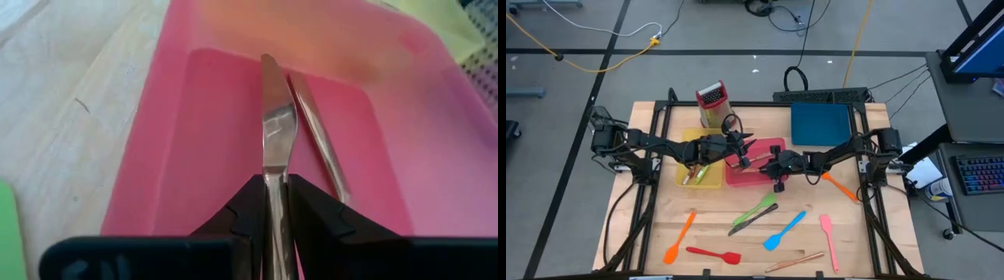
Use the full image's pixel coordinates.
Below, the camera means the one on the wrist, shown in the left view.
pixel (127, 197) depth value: 0.12 m
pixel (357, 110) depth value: 0.21 m
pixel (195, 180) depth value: 0.13 m
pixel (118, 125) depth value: 0.13 m
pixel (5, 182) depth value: 0.11 m
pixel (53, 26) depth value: 0.15 m
